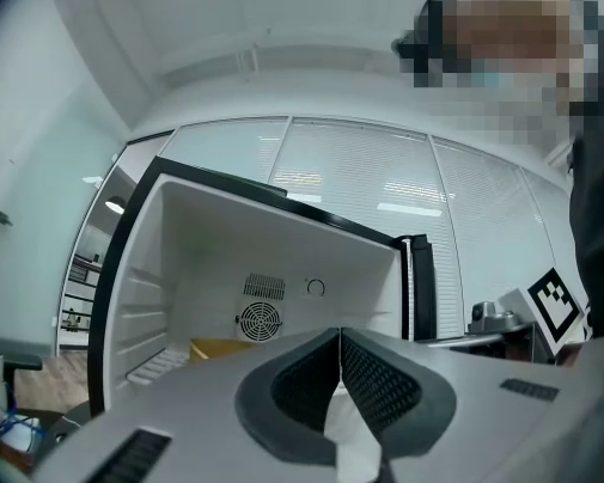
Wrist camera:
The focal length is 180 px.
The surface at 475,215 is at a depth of 0.793 m.
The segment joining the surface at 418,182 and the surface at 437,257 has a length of 0.491 m.
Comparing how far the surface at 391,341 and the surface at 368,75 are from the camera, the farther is the surface at 368,75.
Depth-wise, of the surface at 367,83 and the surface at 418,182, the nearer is the surface at 418,182.
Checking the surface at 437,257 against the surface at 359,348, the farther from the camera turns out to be the surface at 437,257.
